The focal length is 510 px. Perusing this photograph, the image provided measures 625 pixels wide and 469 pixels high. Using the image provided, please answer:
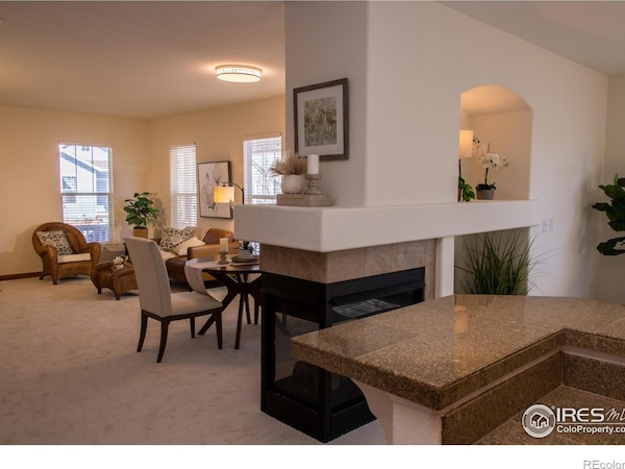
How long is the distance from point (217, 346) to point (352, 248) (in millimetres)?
2284

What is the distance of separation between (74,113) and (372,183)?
7.04m

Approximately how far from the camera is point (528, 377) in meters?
1.24

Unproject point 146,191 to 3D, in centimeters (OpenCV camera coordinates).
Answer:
(-298, -78, 919)

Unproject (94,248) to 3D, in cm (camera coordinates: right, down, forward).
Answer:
(-329, 21, 774)

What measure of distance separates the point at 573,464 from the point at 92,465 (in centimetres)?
106

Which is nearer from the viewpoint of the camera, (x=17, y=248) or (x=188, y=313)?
(x=188, y=313)

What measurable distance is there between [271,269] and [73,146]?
664cm

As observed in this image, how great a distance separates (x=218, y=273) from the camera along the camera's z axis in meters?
4.59

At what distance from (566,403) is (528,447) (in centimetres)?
32

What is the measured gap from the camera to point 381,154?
2.84 m

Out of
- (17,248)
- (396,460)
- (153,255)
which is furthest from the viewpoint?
(17,248)

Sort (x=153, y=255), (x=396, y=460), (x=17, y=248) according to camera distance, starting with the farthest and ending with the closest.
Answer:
(x=17, y=248) → (x=153, y=255) → (x=396, y=460)

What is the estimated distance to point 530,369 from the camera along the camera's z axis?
1.24 m

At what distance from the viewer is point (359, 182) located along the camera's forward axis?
9.16ft

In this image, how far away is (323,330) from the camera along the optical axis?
1.38m

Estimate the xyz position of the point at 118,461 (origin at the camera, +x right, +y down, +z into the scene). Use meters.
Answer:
(-0.47, 0.55, 1.24)

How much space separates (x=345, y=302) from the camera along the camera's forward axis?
2.79 meters

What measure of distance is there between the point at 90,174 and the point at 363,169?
7.06 m

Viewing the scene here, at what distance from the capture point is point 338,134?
2.87m

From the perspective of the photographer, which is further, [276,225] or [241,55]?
[241,55]

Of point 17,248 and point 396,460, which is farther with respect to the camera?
point 17,248

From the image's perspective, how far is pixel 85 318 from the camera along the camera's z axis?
547 centimetres
